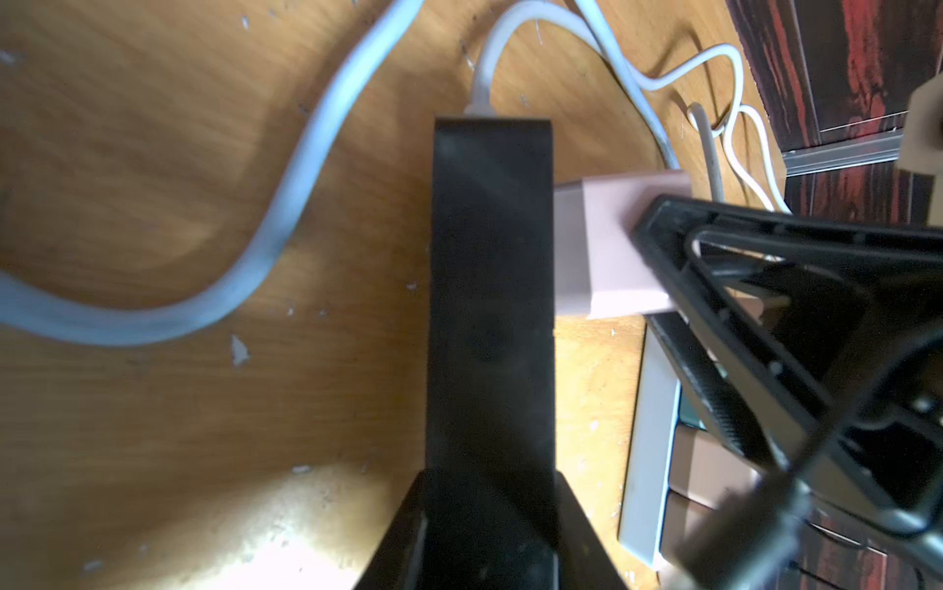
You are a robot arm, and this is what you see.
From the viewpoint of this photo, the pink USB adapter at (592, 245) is eleven centimetres away.
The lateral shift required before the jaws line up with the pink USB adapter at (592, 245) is four centimetres to the right.
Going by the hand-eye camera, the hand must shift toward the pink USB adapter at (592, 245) up.
